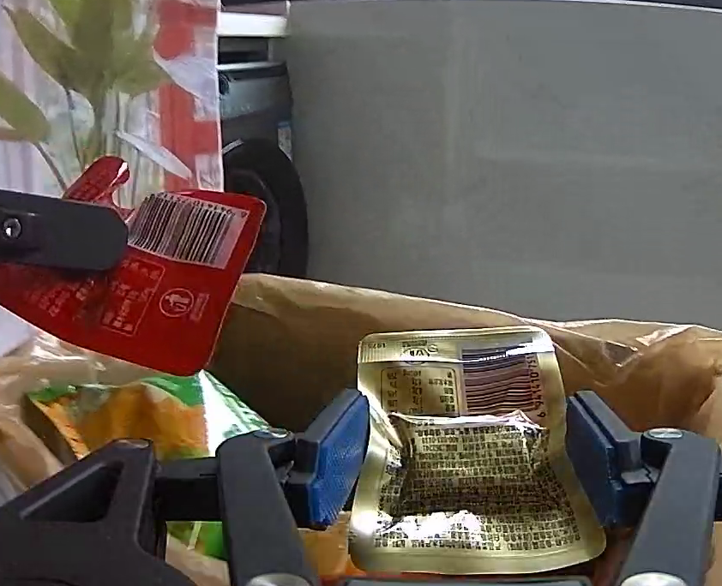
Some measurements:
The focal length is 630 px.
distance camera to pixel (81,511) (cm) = 8.1
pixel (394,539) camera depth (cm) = 11.5
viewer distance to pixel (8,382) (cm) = 24.7
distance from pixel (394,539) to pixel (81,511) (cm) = 5.9
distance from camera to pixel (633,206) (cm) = 129.8
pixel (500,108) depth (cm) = 134.1
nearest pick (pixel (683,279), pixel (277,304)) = pixel (277,304)
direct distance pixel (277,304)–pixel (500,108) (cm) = 111.1
